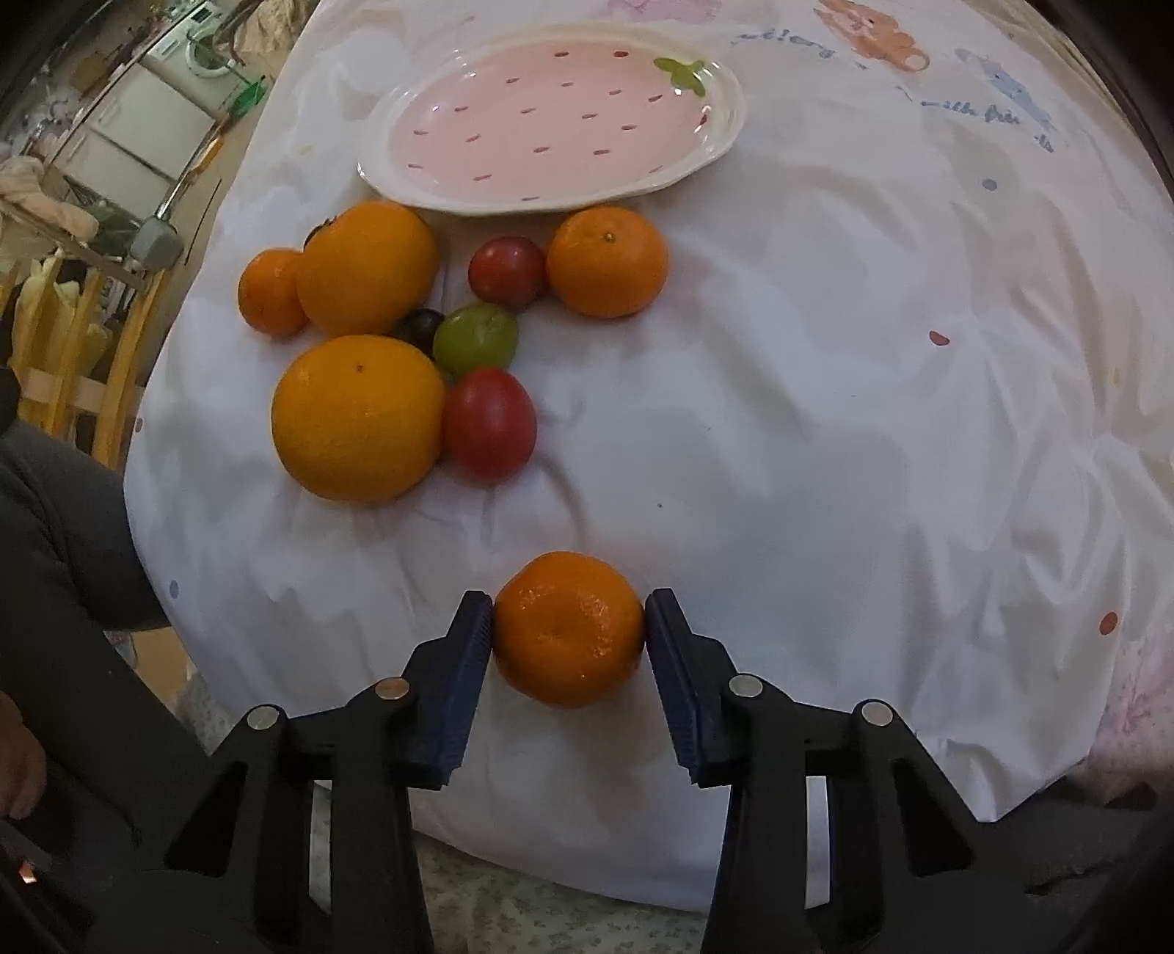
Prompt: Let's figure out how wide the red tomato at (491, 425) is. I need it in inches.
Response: 1.4 inches

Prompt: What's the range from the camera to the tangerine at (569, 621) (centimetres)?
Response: 10.9 centimetres

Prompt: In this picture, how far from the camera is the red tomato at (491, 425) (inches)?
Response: 5.4 inches

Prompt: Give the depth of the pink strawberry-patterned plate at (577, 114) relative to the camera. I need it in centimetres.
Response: 18.6 centimetres

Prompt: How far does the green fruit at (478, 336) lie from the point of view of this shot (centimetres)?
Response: 15.2 centimetres

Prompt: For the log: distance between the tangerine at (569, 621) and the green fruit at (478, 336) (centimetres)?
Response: 10.1 centimetres

